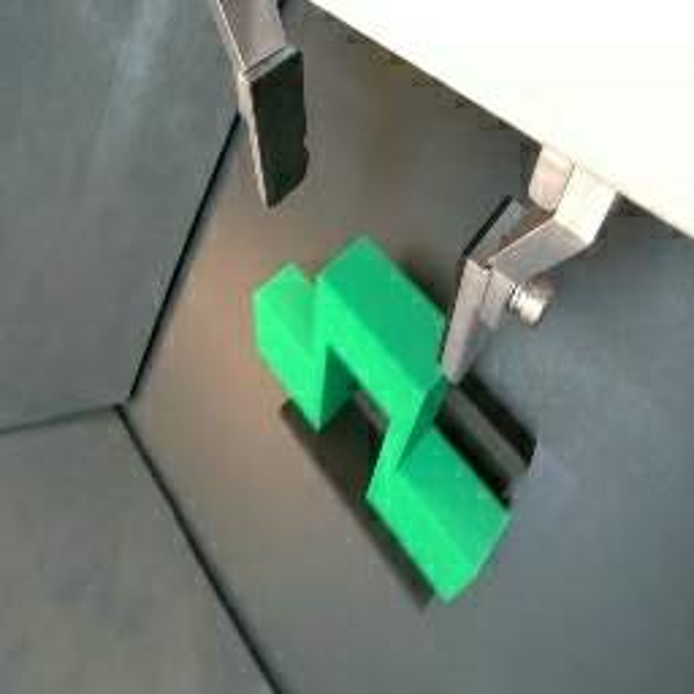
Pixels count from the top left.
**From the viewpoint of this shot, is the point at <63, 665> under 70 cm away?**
Yes.

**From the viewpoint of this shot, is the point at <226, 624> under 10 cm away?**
No.

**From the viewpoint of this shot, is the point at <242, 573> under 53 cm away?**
Yes.

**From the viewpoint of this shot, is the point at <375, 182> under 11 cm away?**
No.

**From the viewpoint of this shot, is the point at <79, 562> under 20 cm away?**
No.

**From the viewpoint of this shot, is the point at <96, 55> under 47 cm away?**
Yes.

